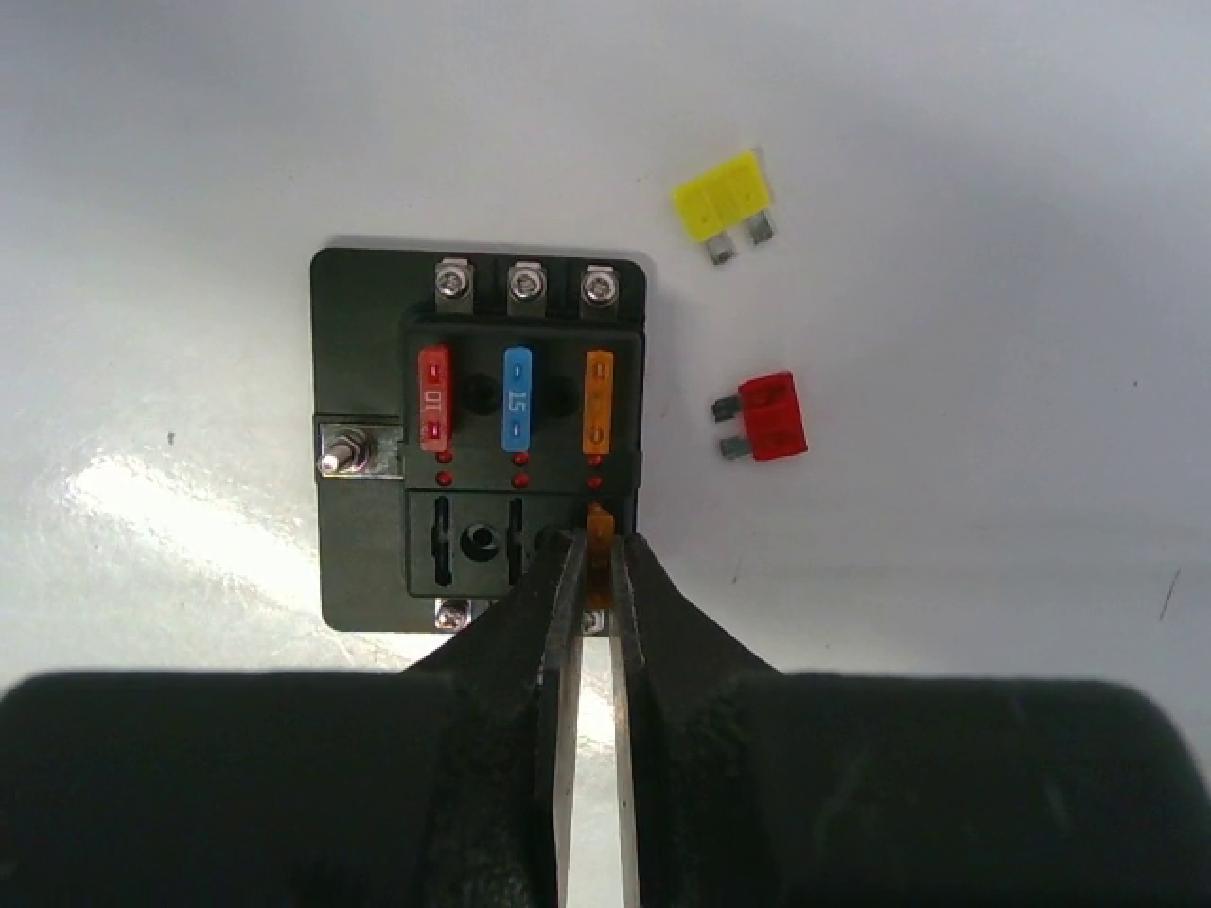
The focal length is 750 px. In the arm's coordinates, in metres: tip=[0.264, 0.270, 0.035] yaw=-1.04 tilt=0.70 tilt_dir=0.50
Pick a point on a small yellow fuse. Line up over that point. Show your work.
Small yellow fuse: pixel (729, 193)
Where the gripper would land: (582, 544)
Error right in the picture ≈ 0.031 m
Error up in the picture ≈ 0.072 m
Picture right, in the arm's axes = (cos(yaw), sin(yaw)) = (cos(-1.04), sin(-1.04)) = (0.506, -0.862)
Picture up, in the arm's axes = (-sin(yaw), cos(yaw)) = (0.862, 0.506)
Move = error right × picture right + error up × picture up = 0.031 × (0.506, -0.862) + 0.072 × (0.862, 0.506) = (0.078, 0.010) m
New position = tip + move = (0.264, 0.270) + (0.078, 0.010) = (0.342, 0.280) m
Distance to move = √(0.078² + 0.010²) = 0.079 m
Lined up to begin with (within 0.02 m)? 0.079 ≥ 0.02, so no
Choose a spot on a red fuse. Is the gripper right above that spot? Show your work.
Red fuse: pixel (767, 401)
Where the gripper would land: (582, 544)
Error right in the picture ≈ 0.042 m
Error up in the picture ≈ 0.028 m
Picture right, in the arm's axes = (cos(yaw), sin(yaw)) = (cos(-1.04), sin(-1.04)) = (0.506, -0.862)
Picture up, in the arm's axes = (-sin(yaw), cos(yaw)) = (0.862, 0.506)
Move = error right × picture right + error up × picture up = 0.042 × (0.506, -0.862) + 0.028 × (0.862, 0.506) = (0.045, -0.022) m
New position = tip + move = (0.264, 0.270) + (0.045, -0.022) = (0.309, 0.248) m
Distance to move = √(0.045² + (-0.022)²) = 0.050 m
Lined up (within 0.02 m)? 0.050 ≥ 0.02, so no
